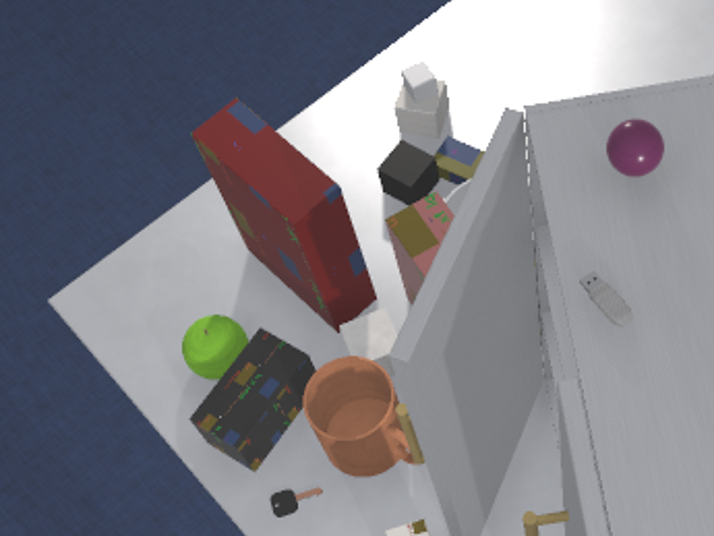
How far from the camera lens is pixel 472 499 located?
3.652 ft

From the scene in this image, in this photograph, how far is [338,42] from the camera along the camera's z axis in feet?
8.94

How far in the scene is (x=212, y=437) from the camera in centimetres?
126.1

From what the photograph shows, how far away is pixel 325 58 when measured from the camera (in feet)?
8.88

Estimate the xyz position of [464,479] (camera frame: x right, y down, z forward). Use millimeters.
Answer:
(95, 187, 1052)

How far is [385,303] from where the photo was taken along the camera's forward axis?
1358 millimetres

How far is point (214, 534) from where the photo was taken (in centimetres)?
220.2

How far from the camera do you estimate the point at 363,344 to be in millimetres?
1277

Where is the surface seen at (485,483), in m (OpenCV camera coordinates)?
(0.124, 0.208, 1.145)

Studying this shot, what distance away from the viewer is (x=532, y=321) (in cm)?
112.7

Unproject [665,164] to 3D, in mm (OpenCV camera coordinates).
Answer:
(216, -73, 824)

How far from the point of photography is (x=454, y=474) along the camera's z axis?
1009mm
